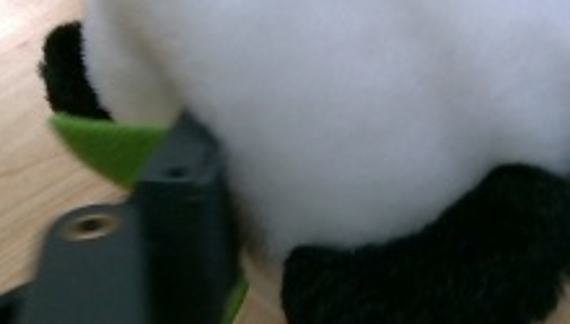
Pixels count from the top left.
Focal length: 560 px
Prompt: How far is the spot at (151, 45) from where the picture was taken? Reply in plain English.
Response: About 10.8 cm.

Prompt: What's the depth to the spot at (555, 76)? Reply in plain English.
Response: It's about 9.0 cm away.

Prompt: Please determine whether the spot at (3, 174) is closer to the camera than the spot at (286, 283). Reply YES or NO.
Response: NO

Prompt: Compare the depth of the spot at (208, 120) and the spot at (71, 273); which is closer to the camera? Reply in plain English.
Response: Closer: the spot at (71, 273)

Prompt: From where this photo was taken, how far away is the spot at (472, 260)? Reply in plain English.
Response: Close to 9.2 cm.

